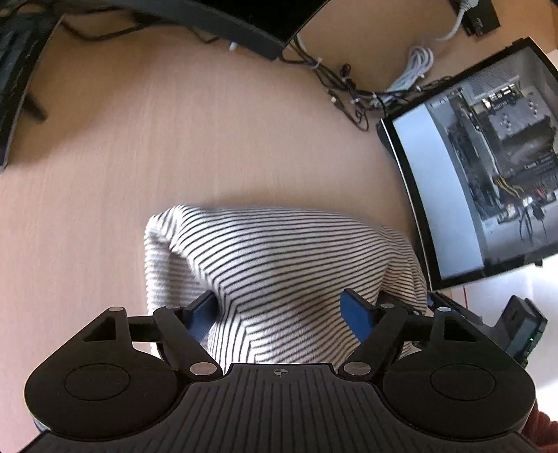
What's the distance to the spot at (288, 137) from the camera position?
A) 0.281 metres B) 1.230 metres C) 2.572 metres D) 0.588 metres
A
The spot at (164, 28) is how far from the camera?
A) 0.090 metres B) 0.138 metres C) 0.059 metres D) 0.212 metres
D
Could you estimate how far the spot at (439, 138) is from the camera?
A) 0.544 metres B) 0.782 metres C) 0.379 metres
C
